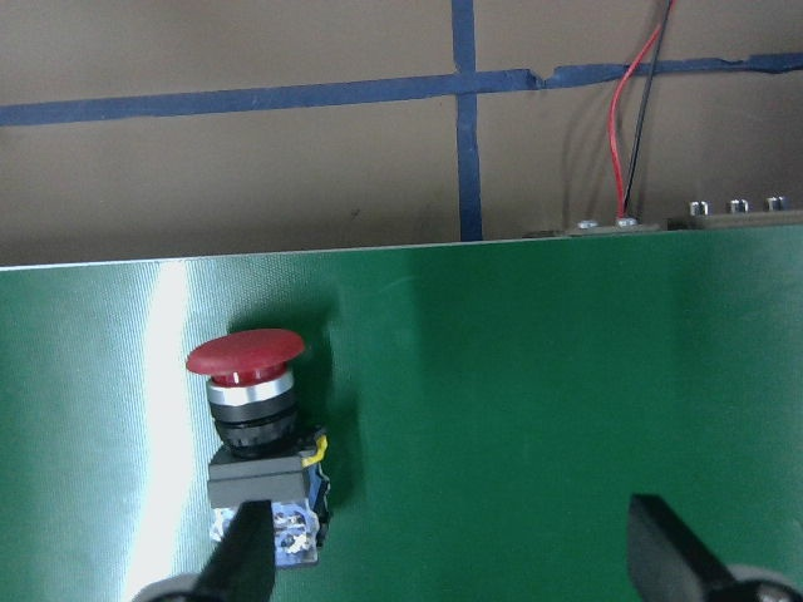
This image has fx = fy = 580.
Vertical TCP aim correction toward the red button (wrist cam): Up
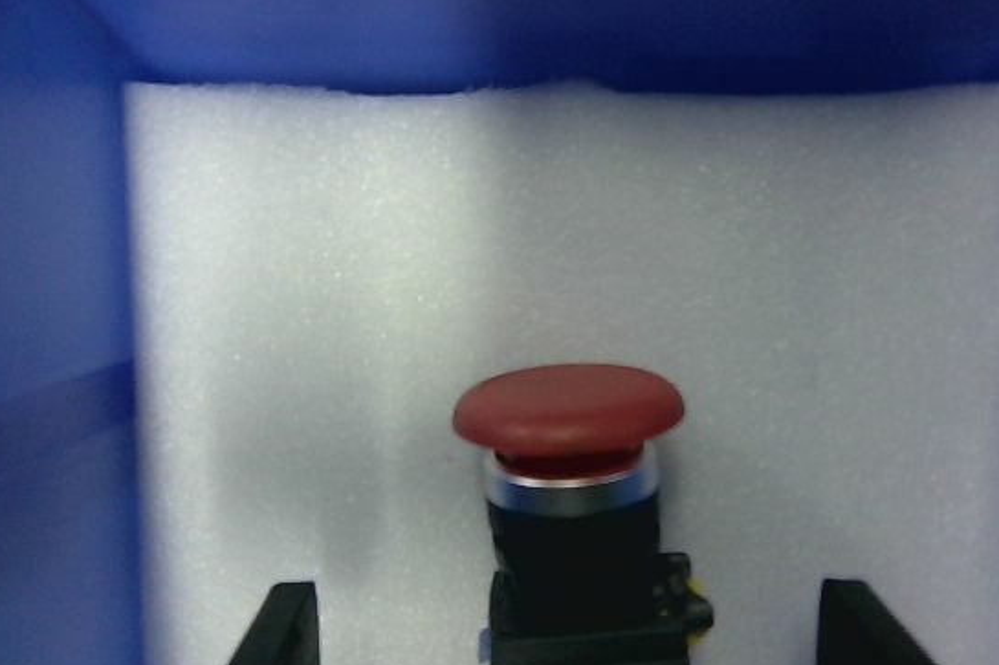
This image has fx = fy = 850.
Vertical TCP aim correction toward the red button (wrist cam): Up
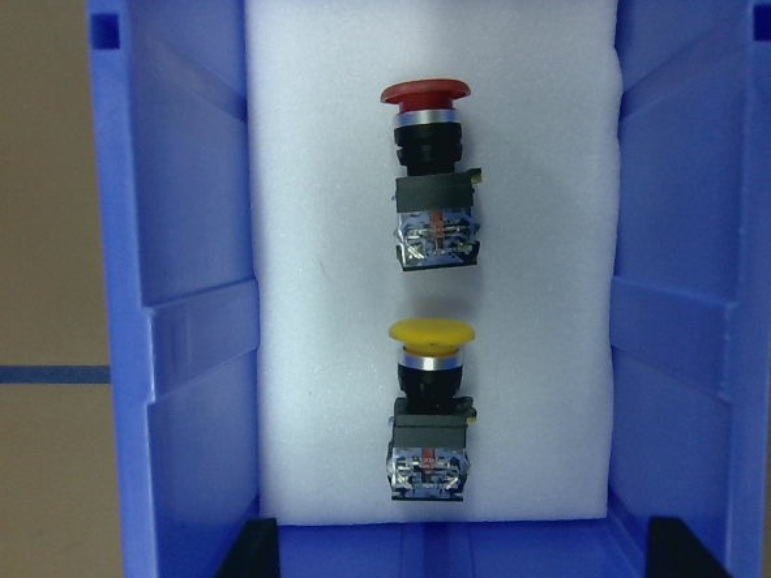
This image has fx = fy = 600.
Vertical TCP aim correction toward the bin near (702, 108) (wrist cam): Up
